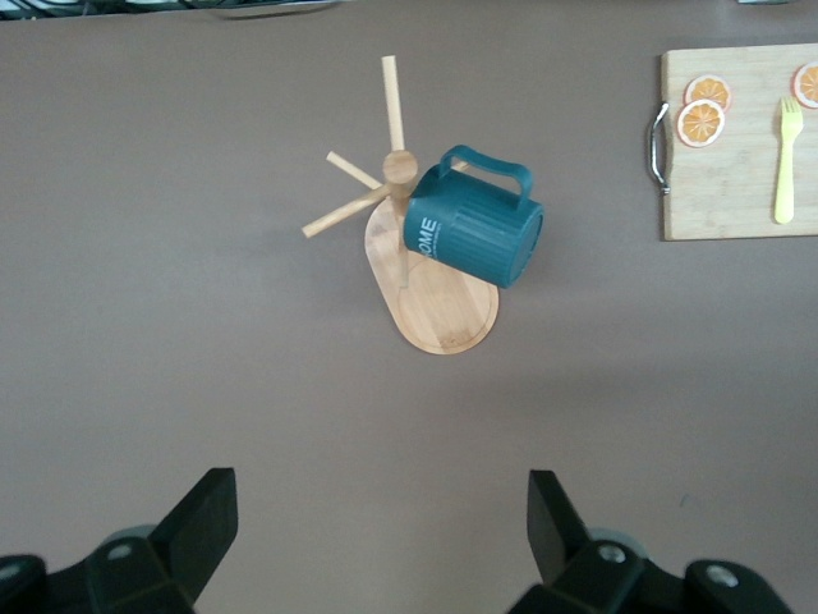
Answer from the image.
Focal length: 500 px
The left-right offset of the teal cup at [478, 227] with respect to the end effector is 61 mm to the right.
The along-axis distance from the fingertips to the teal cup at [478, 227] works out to 235 mm.
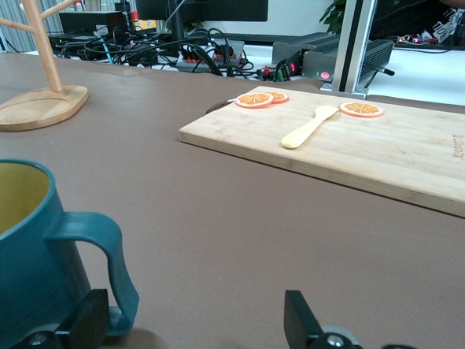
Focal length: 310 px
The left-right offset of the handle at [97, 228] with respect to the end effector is 42 mm to the left.
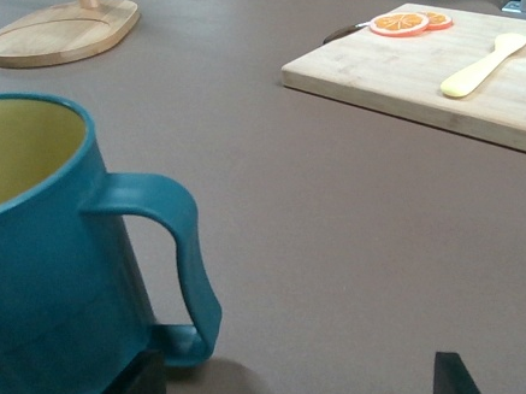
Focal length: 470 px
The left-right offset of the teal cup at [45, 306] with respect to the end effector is 67 mm to the left.
